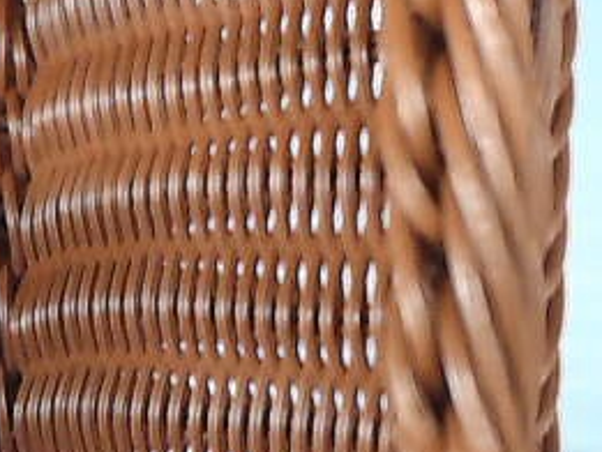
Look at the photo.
pixel 330,347 z-depth = 18.0cm
pixel 335,121 z-depth = 18.3cm
point-to-point distance pixel 38,33–pixel 404,19 = 16.6cm
shallower of pixel 347,238 and pixel 169,77 = Pixel 347,238
nearest to cam (pixel 44,254|pixel 404,19) = Pixel 404,19
pixel 38,33 range from camera = 25.1cm
